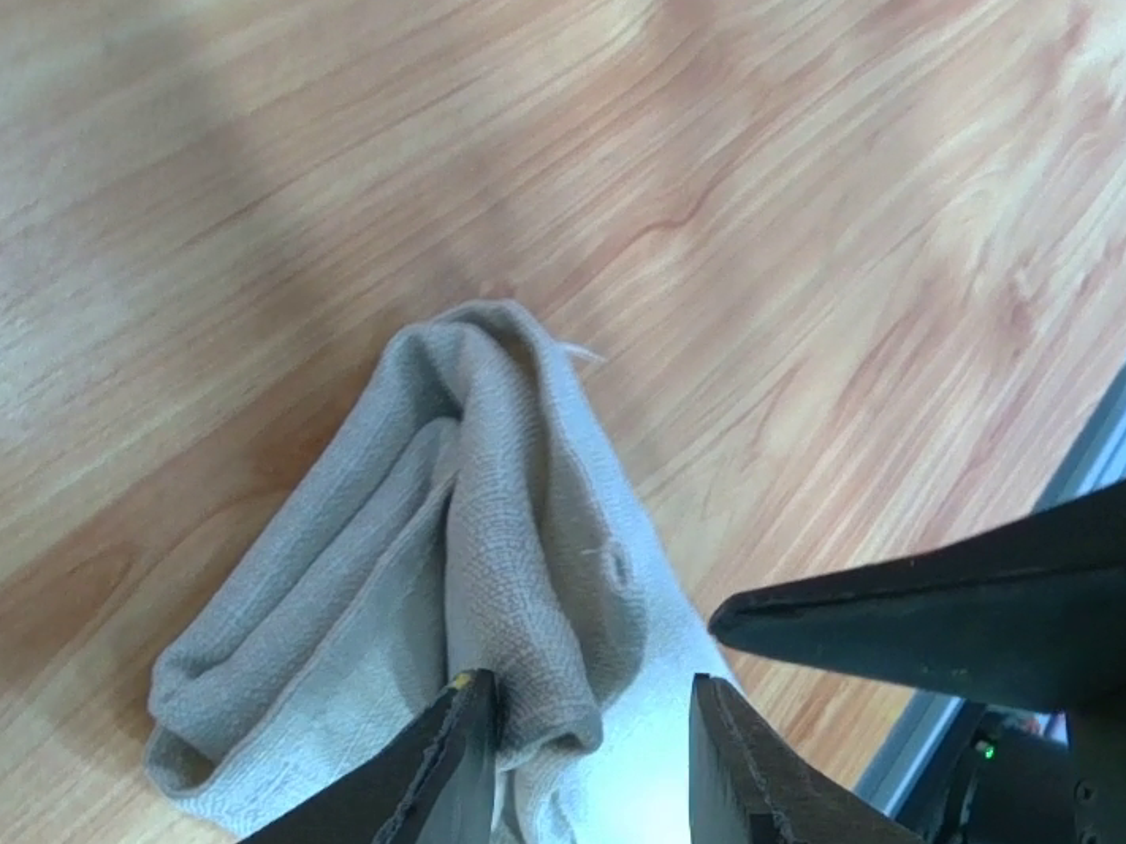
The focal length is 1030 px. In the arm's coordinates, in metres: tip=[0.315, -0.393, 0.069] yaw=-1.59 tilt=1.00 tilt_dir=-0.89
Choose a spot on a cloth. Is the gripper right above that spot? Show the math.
Cloth: at (460, 553)
Spot straight below the gripper: (583, 696)
Offset right in the image ~ -0.001 m
Offset up in the image ~ 0.018 m
Image right, in the arm's axes = (cos(yaw), sin(yaw)) = (cos(-1.59), sin(-1.59)) = (-0.019, -1.000)
Image up, in the arm's axes = (-sin(yaw), cos(yaw)) = (1.000, -0.019)
Move = offset right * image right + offset up * image up = -0.001 * (-0.019, -1.000) + 0.018 * (1.000, -0.019) = (0.018, 0.001) m
Goal = tip + move = (0.315, -0.393) + (0.018, 0.001) = (0.333, -0.392) m
Distance to move = sqrt(0.018**2 + 0.001**2) = 0.018 m
Lined up (within 0.02 m)? 0.018 < 0.02, so yes
